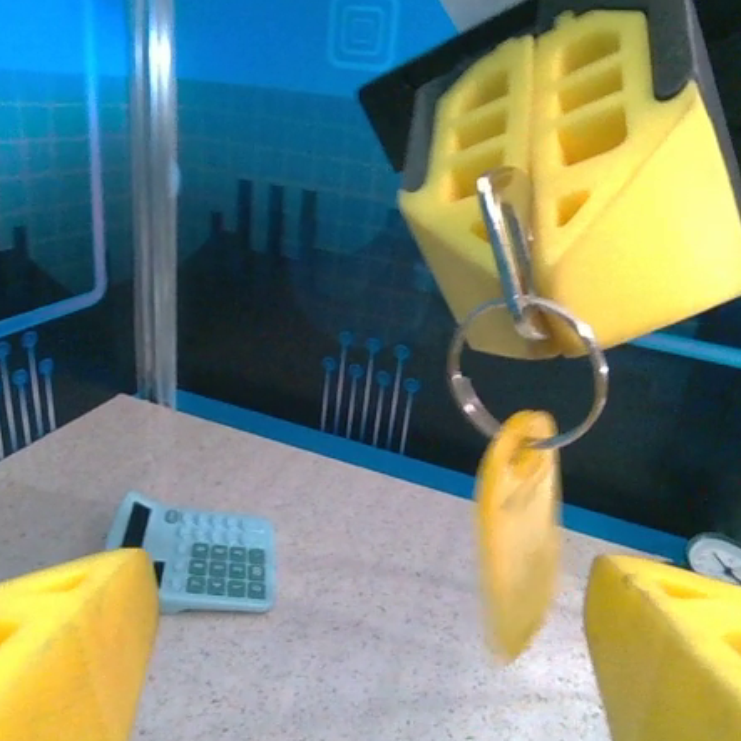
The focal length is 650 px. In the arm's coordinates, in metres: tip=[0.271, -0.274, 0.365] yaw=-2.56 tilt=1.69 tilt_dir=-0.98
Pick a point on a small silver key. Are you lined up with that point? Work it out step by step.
Small silver key: at (505, 246)
Going straight down, the gripper lands: below the image
Error right in the image ≈ 0.013 m
Error up in the image ≈ 0.007 m
Image right, in the arm's axes = (cos(yaw), sin(yaw)) = (cos(-2.56), sin(-2.56)) = (-0.836, -0.549)
Image up, in the arm's axes = (-sin(yaw), cos(yaw)) = (0.549, -0.836)
Move = error right × image right + error up × image up = 0.013 × (-0.836, -0.549) + 0.007 × (0.549, -0.836) = (-0.007, -0.013) m
New position = tip + move = (0.271, -0.274) + (-0.007, -0.013) = (0.264, -0.287) m
Distance to move = √((-0.007)² + (-0.013)²) = 0.015 m
Lined up (within 0.02 m)? 0.015 < 0.02, so yes
